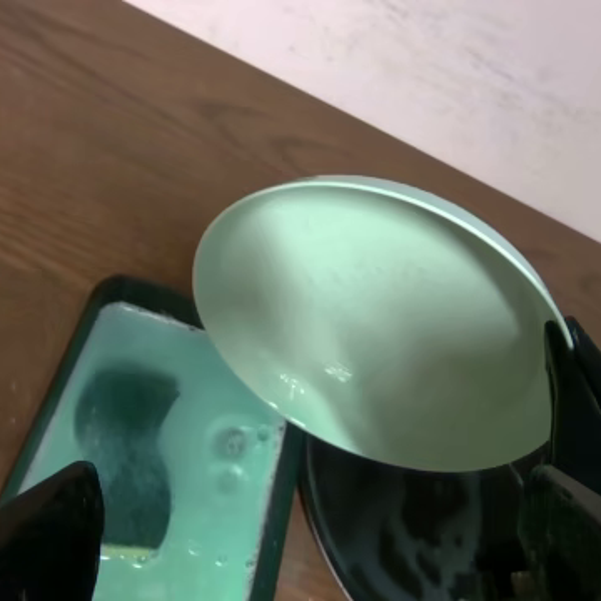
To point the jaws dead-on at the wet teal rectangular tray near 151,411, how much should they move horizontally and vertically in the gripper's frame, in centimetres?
left by 12.3 centimetres, down by 18.5 centimetres

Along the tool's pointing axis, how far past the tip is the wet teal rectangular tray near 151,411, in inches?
10.3 inches

